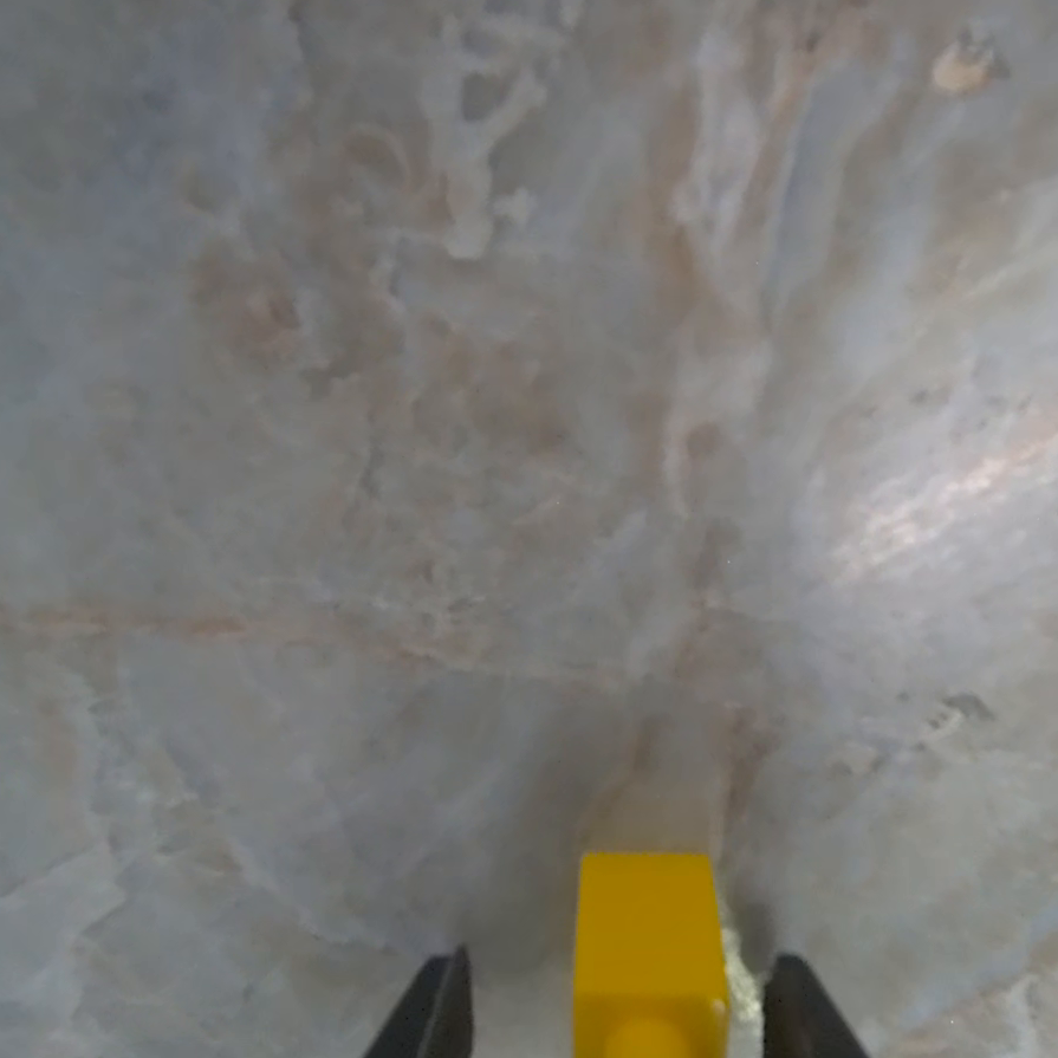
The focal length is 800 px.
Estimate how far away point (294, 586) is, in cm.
8.5
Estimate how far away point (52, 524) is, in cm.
8.3
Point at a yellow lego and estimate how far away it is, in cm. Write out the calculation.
Pixel: (651, 961)
Edges: (573, 1044), (725, 1044)
Span in the image = 725 - 573 = 152 px
True span ≈ 1.5 cm
Depth = focal length * true span / span in the image = 800 * 1.5 / 152 = 7.9 cm
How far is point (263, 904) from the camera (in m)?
0.098
